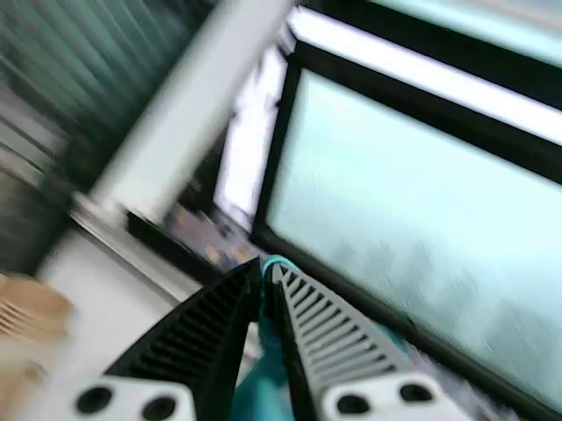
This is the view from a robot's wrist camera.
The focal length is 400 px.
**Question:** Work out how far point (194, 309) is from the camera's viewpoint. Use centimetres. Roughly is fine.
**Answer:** The z-distance from the camera to point (194, 309) is 10 centimetres.

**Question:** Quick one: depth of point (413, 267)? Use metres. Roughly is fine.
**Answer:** Point (413, 267) has a depth from the camera of 0.88 metres.

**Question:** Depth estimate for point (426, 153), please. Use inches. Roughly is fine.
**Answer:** The distance between the lens and point (426, 153) is 31 inches.

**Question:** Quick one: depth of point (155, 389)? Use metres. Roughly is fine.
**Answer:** The z-distance from the camera to point (155, 389) is 0.07 metres.

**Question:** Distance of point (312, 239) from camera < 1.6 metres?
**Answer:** Yes.

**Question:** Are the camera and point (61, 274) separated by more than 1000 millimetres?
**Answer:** No.

